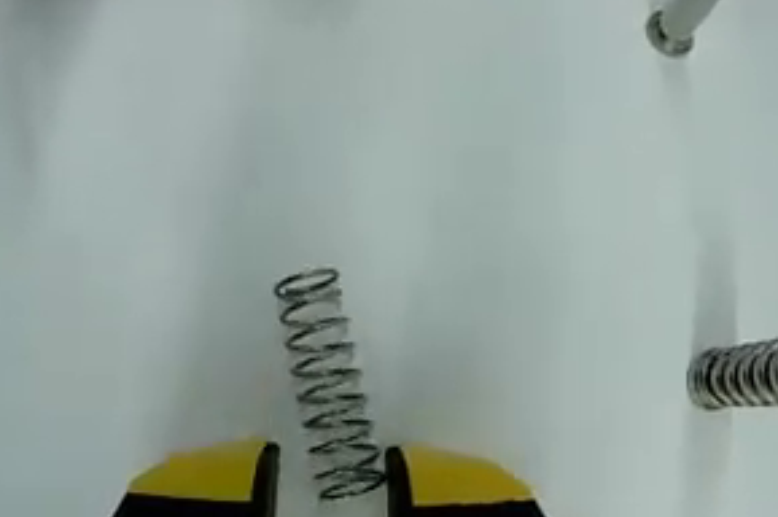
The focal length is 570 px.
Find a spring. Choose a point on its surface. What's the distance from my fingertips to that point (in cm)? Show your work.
Where the fingertips would meet: pixel (336, 462), depth ≈ 12.5 cm
Spring: pixel (332, 383), depth ≈ 13.0 cm
Ahead = object depth - fingertip depth = 13.0 - 12.5 = 0.5 cm
Right of the fingertips ≈ -0.1 cm
Down from the fingertips ≈ -1.9 cm
Straight-line distance = sqrt(ahead^2 + right^2 + down^2) = sqrt(0.5^2 + (-0.1)^2 + (-1.9)^2) = 2.0 cm
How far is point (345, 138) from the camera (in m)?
0.149
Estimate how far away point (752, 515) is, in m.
0.107
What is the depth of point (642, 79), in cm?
15.0
